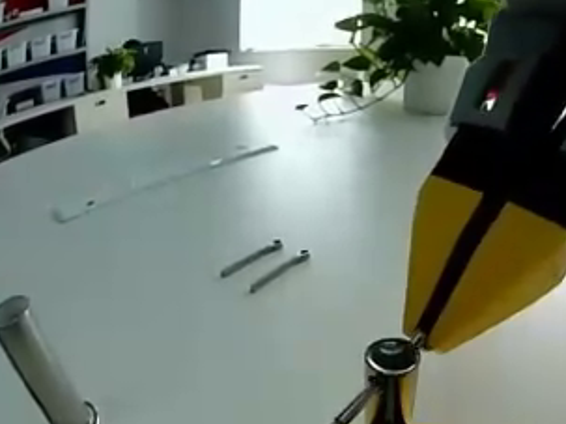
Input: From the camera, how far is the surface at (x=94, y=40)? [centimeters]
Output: The z-distance from the camera to the surface at (x=94, y=40) is 435.4 centimeters.
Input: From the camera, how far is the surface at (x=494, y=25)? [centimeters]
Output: The z-distance from the camera to the surface at (x=494, y=25) is 13.1 centimeters.
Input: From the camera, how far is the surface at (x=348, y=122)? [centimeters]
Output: The z-distance from the camera to the surface at (x=348, y=122) is 67.9 centimeters.
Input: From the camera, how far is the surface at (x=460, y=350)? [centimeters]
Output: The z-distance from the camera to the surface at (x=460, y=350) is 16.6 centimeters.
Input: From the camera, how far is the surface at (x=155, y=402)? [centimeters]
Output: The z-distance from the camera to the surface at (x=155, y=402) is 15.6 centimeters.
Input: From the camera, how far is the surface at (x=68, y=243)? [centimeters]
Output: The z-distance from the camera to the surface at (x=68, y=243) is 31.4 centimeters.
